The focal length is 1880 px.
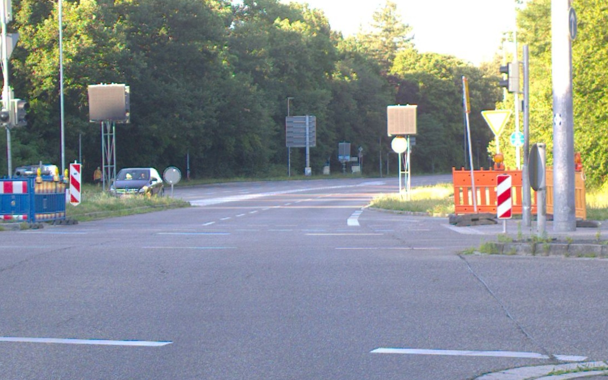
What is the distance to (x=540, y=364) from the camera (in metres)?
12.7

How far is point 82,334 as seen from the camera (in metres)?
14.9

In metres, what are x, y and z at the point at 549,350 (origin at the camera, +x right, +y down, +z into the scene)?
(1.73, 1.12, 13.29)

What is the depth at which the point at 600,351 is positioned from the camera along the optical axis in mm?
13347

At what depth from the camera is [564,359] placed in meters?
12.8

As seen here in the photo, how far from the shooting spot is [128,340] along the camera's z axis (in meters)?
14.3

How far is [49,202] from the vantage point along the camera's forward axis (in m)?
42.9

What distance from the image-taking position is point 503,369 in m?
12.4

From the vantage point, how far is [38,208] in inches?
1686

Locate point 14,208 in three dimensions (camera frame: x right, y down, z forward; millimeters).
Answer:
(-6619, 423, 42893)

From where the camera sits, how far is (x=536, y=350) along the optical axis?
13.3 meters
